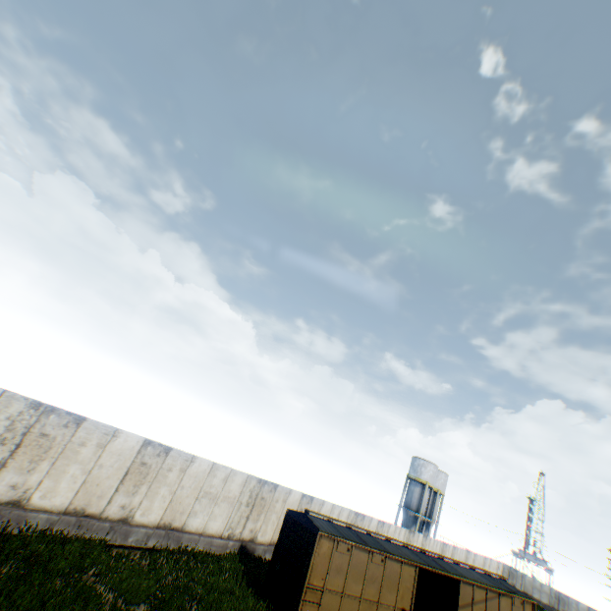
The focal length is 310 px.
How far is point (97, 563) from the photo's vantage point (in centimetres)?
1006

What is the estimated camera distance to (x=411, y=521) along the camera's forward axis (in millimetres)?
46763

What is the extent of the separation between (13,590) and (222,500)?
8.51m

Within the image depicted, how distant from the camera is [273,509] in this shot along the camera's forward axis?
57.3ft

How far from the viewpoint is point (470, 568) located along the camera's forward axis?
1599 centimetres

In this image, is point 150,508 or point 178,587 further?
point 150,508

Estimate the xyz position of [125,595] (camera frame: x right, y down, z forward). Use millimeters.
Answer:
(-5416, 8790, 9345)

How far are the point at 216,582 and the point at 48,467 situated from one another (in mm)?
7467

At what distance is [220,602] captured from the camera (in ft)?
36.7

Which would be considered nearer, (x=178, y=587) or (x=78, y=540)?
(x=78, y=540)

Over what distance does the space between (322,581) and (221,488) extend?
19.8ft

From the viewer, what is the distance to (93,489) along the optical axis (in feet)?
37.0

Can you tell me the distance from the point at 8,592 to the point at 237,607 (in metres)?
7.15

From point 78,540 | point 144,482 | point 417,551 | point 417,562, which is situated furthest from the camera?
point 417,551

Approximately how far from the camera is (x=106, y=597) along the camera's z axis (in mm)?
9137

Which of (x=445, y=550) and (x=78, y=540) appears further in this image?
(x=445, y=550)

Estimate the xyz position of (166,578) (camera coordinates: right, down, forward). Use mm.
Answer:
(-5095, 10075, 11405)

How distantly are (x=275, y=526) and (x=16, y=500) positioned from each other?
1250 centimetres

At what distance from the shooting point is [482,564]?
49.2m

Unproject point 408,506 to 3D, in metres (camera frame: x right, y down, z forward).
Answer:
(15.73, 31.12, 47.69)

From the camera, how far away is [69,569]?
9.08 m

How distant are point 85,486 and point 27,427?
2983mm

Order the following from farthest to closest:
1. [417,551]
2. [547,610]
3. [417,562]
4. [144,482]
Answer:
[547,610], [417,551], [417,562], [144,482]
